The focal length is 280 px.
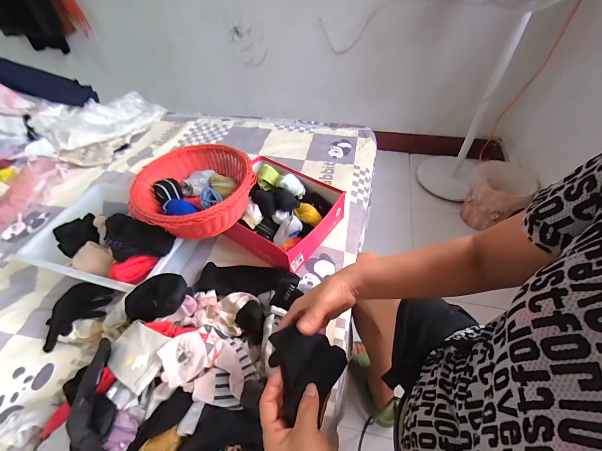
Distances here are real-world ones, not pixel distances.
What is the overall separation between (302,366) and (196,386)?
0.713 ft

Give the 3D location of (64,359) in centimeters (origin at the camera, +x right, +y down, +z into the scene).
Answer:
(-49.8, 28.4, 59.9)

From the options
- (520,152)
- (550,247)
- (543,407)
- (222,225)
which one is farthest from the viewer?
(520,152)

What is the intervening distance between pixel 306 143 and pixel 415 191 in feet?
2.411

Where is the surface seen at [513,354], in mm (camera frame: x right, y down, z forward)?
(182, 110, 243)

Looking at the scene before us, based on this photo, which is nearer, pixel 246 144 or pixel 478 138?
pixel 246 144

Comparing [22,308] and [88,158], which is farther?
[88,158]

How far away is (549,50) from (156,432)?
173.7 centimetres

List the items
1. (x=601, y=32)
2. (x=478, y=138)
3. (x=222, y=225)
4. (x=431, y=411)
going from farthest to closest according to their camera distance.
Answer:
(x=478, y=138) > (x=601, y=32) > (x=222, y=225) > (x=431, y=411)

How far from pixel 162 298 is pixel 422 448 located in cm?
46.3

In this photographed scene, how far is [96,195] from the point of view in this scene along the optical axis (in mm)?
784

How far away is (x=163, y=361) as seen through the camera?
485mm

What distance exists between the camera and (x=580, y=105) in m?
1.118

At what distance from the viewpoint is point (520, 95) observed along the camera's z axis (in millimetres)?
1304

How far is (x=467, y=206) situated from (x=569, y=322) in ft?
4.027

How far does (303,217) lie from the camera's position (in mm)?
732

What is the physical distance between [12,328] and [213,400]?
55.7 centimetres

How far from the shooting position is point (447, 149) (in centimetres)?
166.0

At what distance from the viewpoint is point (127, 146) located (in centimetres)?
112.8

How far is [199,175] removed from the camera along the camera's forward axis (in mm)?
746

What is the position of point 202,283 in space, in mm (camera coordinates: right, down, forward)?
(-236, 141, 683)

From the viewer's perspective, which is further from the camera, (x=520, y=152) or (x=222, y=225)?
(x=520, y=152)

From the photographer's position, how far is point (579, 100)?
3.661ft
